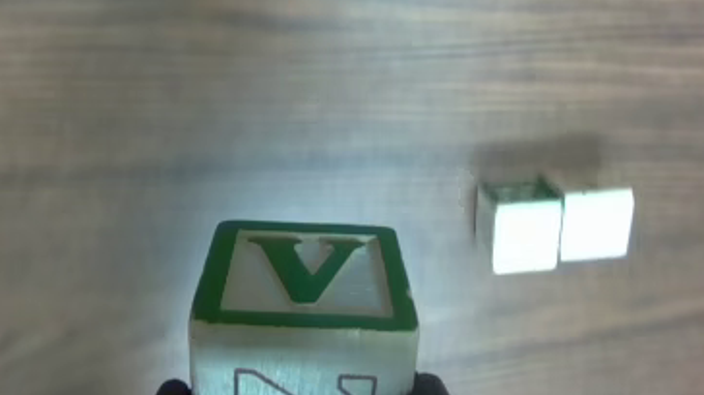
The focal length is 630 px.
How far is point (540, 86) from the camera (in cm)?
28.1
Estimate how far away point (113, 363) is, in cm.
33.7
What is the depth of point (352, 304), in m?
0.08
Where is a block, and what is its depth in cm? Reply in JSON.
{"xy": [302, 318], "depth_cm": 7.7}
